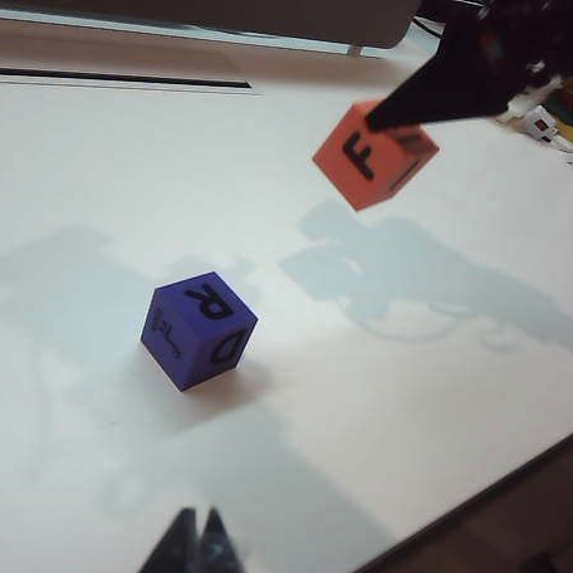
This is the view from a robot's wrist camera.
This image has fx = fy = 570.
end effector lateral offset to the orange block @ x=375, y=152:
Right: 8.1 cm
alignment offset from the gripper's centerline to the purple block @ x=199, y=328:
Left: 2.8 cm; down: 10.6 cm
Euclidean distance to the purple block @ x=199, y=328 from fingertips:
26.1 cm
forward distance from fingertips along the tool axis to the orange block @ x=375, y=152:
29.7 cm
